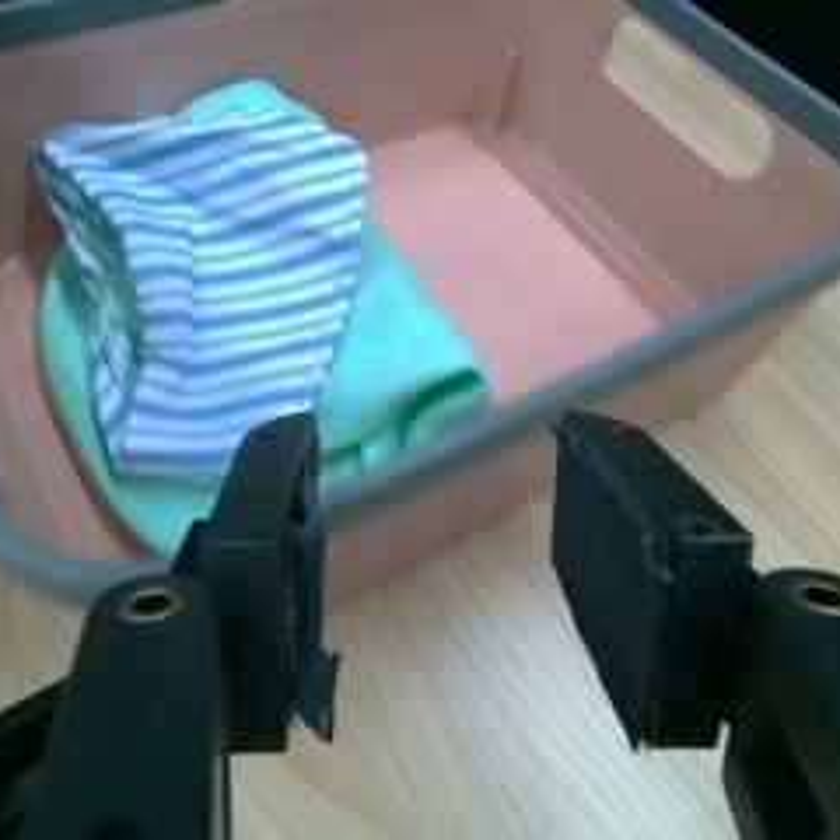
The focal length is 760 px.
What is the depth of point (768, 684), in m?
0.07
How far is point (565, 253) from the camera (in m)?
0.31
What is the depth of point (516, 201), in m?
0.33
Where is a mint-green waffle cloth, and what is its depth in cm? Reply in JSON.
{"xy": [407, 376], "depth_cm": 22.4}
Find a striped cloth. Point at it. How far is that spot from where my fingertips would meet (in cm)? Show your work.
Where the fingertips would meet: pixel (432, 478), depth ≈ 11.2 cm
Striped cloth: pixel (208, 204), depth ≈ 25.1 cm
Forward = object depth − fingertip depth = 25.1 − 11.2 = 13.9 cm
Right of the fingertips ≈ -6.3 cm
Down from the fingertips ≈ -8.0 cm
Straight-line distance = √(forward² + right² + down²) = √(13.9² + (-6.3)² + (-8.0)²) = 17.2 cm
